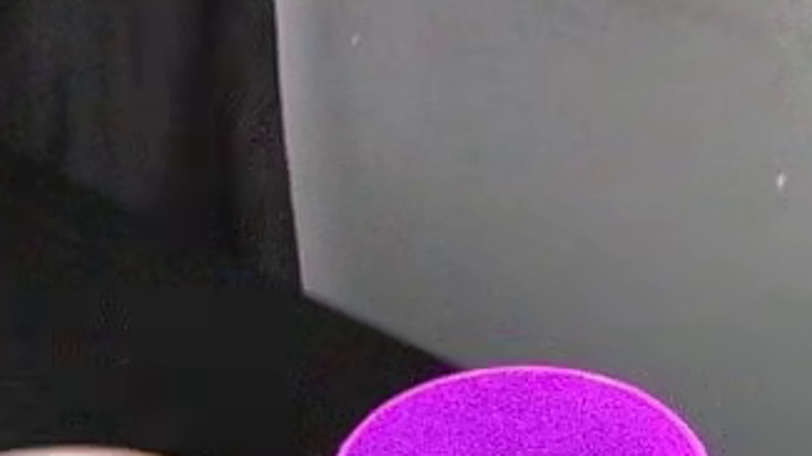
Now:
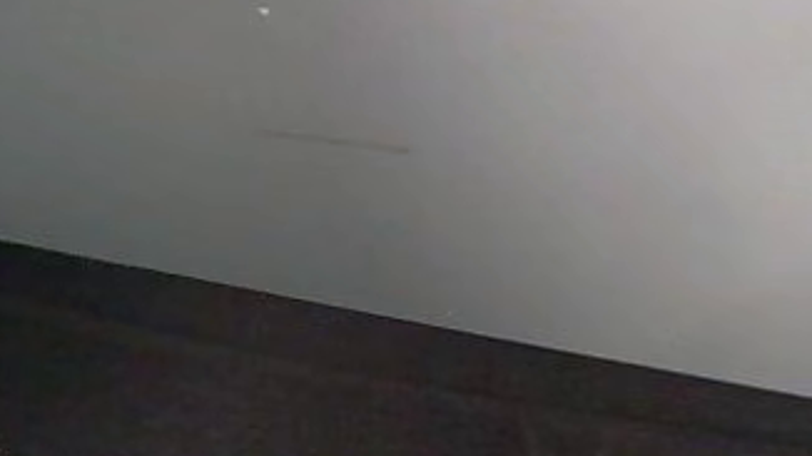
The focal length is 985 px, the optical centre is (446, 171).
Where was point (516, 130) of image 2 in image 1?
out of view
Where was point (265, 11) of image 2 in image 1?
[784, 180]
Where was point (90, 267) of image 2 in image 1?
out of view
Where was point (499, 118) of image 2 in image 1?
out of view
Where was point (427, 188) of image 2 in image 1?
out of view
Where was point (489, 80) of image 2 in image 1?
out of view
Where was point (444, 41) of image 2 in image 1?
out of view
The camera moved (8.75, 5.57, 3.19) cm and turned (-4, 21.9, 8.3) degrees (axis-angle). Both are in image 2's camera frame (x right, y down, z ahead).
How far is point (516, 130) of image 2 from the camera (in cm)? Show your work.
Same point in image 1: out of view, so can't triangulate
Depth by eye: about 68.2 cm
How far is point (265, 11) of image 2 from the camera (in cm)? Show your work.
Same point in image 1: (784, 180)
Lens distortion: small
With the camera's turn undone = (784, 180) rotated by (4, -21.9, -8.3) degrees = (390, 92)
Parallax in x = 390 - 265 = 125 px
Pixels from centre = 390 - 446 = -56 px
Depth = (focal length * move right - pixels from centre * move ahead) / parallax = (985 * 8.75 - (-56) * 3.19) / 125 = (8618.75 - (-178.64)) / 125 = 8797.39 / 125 = 70.4 cm
